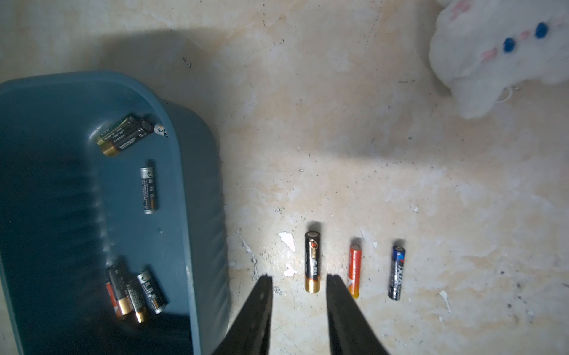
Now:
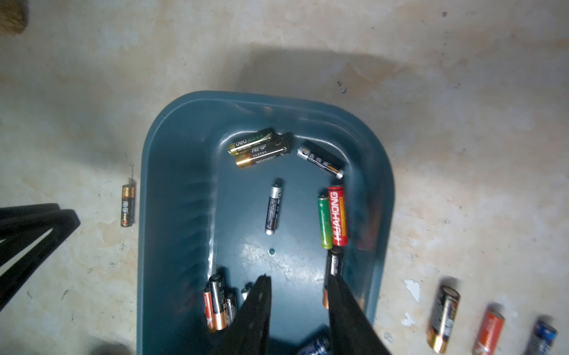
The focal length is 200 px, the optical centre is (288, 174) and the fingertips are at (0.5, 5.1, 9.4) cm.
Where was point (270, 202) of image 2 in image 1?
[142, 184]
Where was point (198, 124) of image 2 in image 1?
[39, 118]
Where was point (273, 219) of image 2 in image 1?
[148, 199]
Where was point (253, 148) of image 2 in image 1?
[114, 134]
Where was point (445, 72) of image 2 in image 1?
[269, 31]
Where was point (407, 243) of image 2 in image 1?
[273, 198]
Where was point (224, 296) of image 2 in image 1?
[124, 283]
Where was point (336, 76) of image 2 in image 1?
[180, 53]
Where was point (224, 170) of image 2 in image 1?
[100, 162]
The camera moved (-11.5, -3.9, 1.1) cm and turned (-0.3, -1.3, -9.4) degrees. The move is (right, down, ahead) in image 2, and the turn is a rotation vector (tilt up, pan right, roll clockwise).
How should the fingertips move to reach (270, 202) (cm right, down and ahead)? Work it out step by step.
Same point in image 1: (142, 184)
Lens distortion: small
Corrected for the turn = (142, 184) rotated by (0.3, 1.3, 9.4) degrees = (149, 160)
Parallax in x = 149 - 270 = -121 px
Pixels from centre = 149 - 288 = -139 px
Depth = (focal length · move right - pixels from centre · move ahead) / parallax = (200 · (-11.5) - (-139) · 1.1) / (-121) = (-2300 - (-152.9)) / (-121) = -2147.1 / (-121) = 17.7 cm
Right of the camera = (x - centre x) · depth / focal length = (270 - 288) · 17.7 / 200 = -1.6 cm
Down from the camera = (y - centre y) · depth / focal length = (202 - 174) · 17.7 / 200 = 2.5 cm
From the fingertips = (right, down, depth) - fingertips = (-1.6, 2.5, 17.7) - (0.5, 5.1, 9.4) = (-2.1, -2.6, 8.3) cm
Between the fingers? no
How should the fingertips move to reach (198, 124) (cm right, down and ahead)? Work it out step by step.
Same point in image 1: (39, 118)
Lens distortion: small
Corrected for the turn = (39, 118) rotated by (0.3, 1.3, 9.4) degrees = (62, 80)
Parallax in x = 62 - 198 = -136 px
Pixels from centre = 62 - 288 = -226 px
Depth = (focal length · move right - pixels from centre · move ahead) / parallax = (200 · (-11.5) - (-226) · 1.1) / (-136) = (-2300 - (-248.6)) / (-136) = -2051.4 / (-136) = 15.1 cm
Right of the camera ≈ -6.9 cm
Down from the camera ≈ -3.5 cm
From the fingertips = (right, down, depth) - fingertips = (-6.9, -3.5, 15.1) - (0.5, 5.1, 9.4) = (-7.4, -8.6, 5.7) cm
Between the fingers? no
